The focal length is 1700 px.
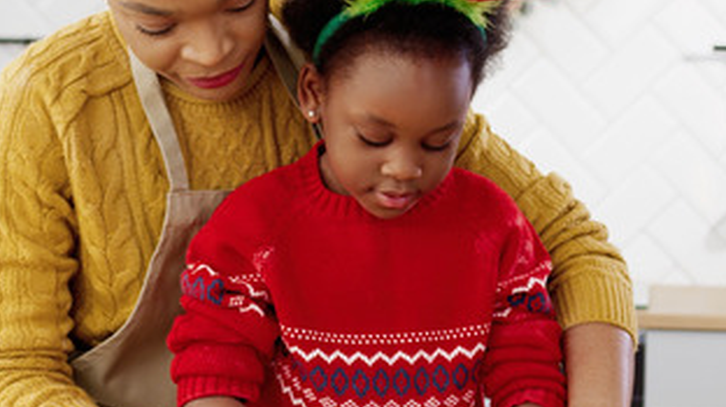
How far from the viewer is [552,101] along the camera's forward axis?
3.47 meters

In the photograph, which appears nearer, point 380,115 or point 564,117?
point 380,115

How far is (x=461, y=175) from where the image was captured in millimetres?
1588

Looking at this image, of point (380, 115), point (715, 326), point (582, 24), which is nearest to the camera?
point (380, 115)

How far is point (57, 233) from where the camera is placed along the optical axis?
1.53 meters

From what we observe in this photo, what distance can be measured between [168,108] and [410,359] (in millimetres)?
325

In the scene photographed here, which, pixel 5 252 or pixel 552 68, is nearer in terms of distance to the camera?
pixel 5 252

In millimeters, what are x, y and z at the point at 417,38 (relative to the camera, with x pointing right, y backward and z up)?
(47, -1456, 142)

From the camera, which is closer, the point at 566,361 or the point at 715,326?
the point at 566,361

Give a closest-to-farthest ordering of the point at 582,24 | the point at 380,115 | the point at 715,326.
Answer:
the point at 380,115
the point at 715,326
the point at 582,24

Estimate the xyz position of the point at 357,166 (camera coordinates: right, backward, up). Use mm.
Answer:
(-5, -1474, 32)

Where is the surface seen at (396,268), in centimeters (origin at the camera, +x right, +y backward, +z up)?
(3, -153, -6)

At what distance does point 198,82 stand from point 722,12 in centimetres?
216

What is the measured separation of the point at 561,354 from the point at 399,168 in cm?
24

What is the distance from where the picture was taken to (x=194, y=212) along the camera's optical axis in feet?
5.16

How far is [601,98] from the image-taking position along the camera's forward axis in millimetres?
3461

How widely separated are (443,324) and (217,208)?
238 millimetres

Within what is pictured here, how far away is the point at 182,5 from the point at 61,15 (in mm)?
2205

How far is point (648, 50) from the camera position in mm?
3447

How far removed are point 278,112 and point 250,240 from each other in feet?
0.60

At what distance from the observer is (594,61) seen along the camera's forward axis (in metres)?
3.45

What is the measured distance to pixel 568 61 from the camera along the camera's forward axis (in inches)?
136

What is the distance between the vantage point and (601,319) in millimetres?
1555
